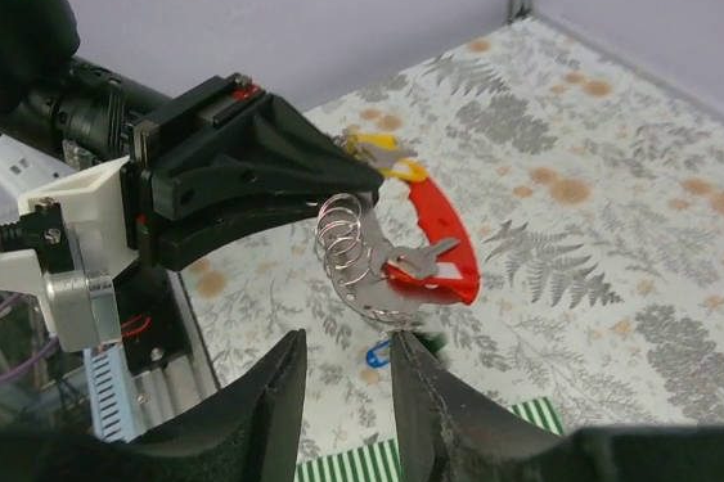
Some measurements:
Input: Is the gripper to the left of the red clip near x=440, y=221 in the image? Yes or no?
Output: yes
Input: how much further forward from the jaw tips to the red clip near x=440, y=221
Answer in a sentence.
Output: The gripper's remaining advance to be level with the red clip near x=440, y=221 is 0.126 meters.
